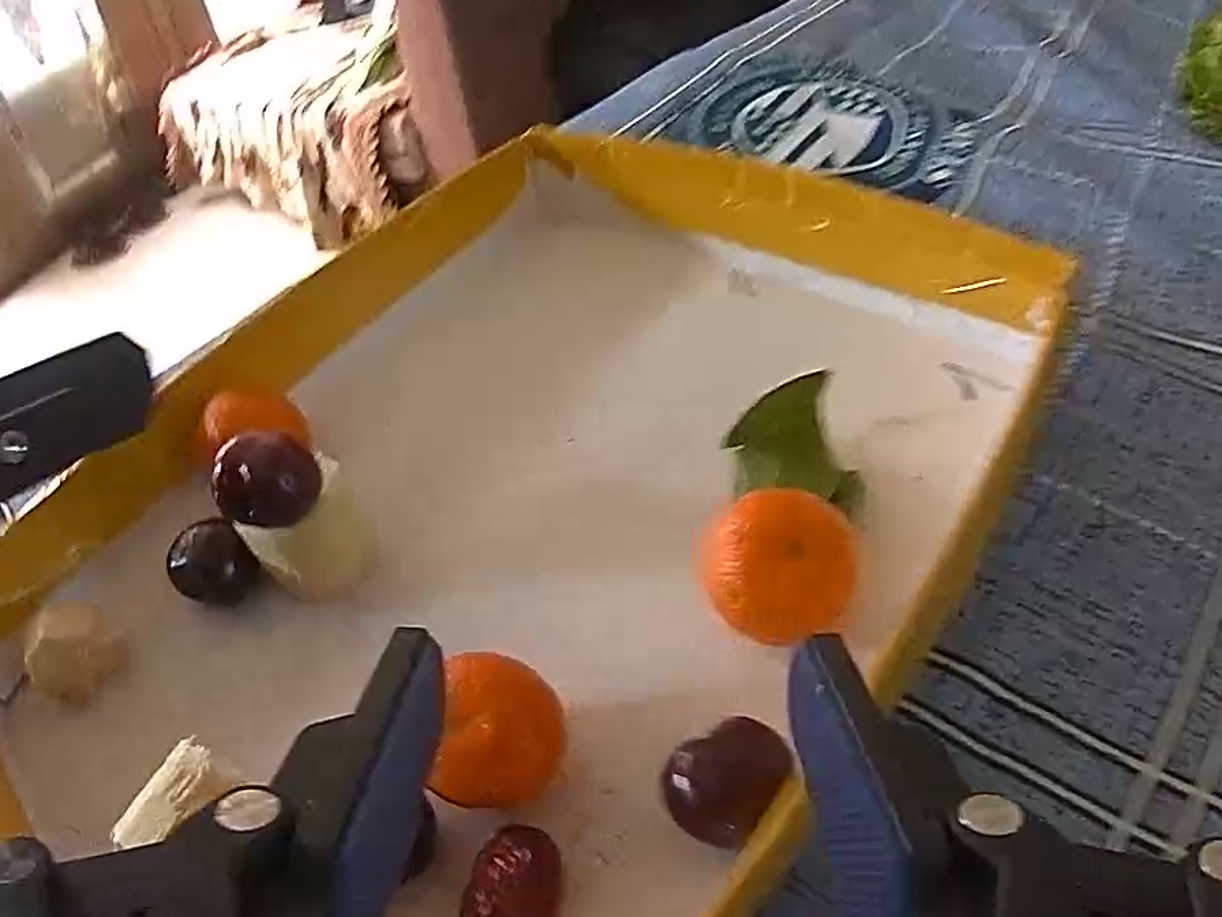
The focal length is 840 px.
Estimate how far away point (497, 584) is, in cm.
22.7
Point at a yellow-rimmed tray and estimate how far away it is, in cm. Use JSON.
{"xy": [523, 373], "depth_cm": 28.7}
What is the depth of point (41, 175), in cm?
236.1
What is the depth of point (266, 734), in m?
0.20
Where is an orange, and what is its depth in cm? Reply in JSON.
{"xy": [779, 558], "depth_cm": 18.4}
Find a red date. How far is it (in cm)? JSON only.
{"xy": [514, 890], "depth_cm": 14.9}
